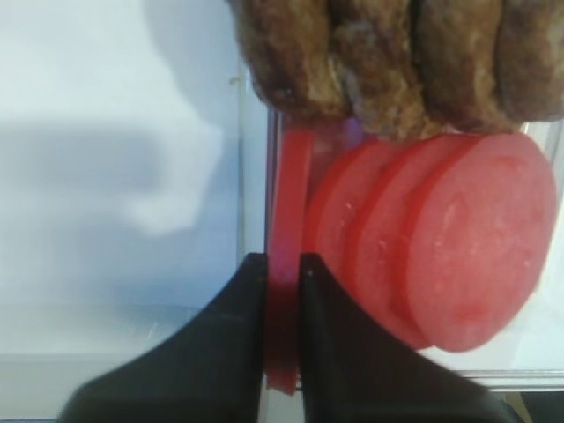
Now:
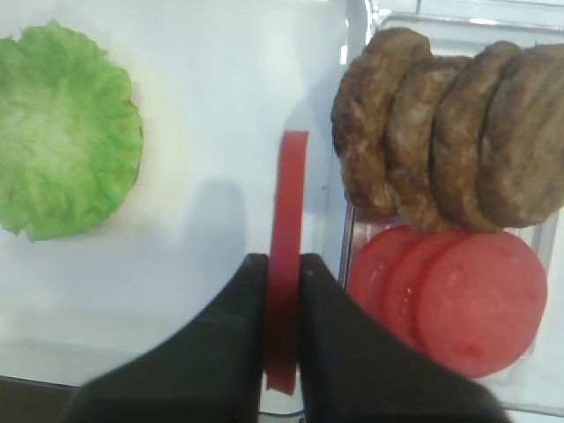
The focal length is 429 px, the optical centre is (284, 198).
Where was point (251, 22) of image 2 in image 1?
out of view
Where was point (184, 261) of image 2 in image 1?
[20, 219]
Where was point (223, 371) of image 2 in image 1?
on the gripper
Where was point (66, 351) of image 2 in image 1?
out of view
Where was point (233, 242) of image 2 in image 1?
[95, 183]
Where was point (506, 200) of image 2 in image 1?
[548, 72]
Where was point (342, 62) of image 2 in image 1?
out of view
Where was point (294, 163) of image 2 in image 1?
moved
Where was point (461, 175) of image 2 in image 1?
[474, 26]
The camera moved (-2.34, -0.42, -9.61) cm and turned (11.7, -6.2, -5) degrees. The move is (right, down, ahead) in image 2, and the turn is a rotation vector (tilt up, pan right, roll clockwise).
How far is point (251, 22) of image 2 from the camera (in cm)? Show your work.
In image 1: out of view, so can't triangulate
Depth by eye ≈ 25.3 cm
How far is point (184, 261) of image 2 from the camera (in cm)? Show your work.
In image 1: (20, 219)
Lens distortion: small
Without the rotation = (20, 219) rotated by (-11.7, 6.2, 5) degrees = (70, 284)
Parallax in x = 70 - 184 = -114 px
Pixels from centre = 70 - 284 = -214 px
Depth = (focal length · move right - pixels from centre · move ahead) / parallax = (429 · (-2.34) - (-214) · (-9.61)) / (-114) = (-1003.86 - 2056.54) / (-114) = -3060.4 / (-114) = 26.8 cm
